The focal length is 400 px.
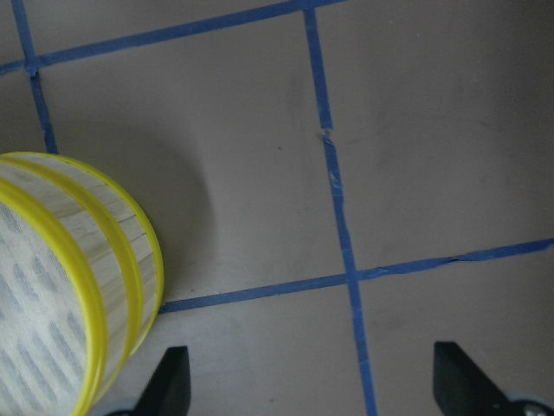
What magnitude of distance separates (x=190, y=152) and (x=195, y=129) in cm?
2.1

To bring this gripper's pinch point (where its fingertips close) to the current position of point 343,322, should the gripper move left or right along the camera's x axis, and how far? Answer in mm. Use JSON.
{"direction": "right", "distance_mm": 47}

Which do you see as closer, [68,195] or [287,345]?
[68,195]

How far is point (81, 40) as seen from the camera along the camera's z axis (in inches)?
13.48

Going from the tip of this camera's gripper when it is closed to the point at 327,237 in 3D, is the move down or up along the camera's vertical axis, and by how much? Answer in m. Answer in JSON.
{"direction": "up", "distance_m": 0.032}

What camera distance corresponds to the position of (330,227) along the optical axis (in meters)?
0.356

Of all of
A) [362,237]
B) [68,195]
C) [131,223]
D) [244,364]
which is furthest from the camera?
[244,364]

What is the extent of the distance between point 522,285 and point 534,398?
113 mm

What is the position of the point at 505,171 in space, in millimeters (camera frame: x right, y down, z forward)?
(189, -31, 337)

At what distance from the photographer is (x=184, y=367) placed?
13.9 centimetres

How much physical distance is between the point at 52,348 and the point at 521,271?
385 mm

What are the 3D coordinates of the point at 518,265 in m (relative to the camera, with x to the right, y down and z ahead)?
(0.208, 0.050, 0.348)

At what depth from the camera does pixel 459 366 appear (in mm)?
126

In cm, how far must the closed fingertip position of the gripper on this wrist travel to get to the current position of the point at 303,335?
22.3

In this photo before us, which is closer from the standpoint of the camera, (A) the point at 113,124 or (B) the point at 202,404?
(A) the point at 113,124

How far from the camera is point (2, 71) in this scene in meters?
0.350

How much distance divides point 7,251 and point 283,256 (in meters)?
0.212

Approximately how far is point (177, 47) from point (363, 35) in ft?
0.510

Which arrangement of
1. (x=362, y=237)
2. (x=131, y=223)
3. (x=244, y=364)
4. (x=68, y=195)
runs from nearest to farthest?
(x=68, y=195), (x=131, y=223), (x=362, y=237), (x=244, y=364)

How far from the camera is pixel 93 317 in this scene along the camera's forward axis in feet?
0.822

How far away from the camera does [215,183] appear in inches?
14.02

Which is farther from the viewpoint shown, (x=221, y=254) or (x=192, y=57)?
(x=221, y=254)

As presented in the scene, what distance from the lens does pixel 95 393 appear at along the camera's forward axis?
268mm

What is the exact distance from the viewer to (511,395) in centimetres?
37.1

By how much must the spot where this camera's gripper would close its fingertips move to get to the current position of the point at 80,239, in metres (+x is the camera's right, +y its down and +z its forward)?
(-0.139, -0.037, 0.099)

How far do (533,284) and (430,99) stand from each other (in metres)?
0.185

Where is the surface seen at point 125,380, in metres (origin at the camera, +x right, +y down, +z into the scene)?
(-0.149, 0.168, 0.391)
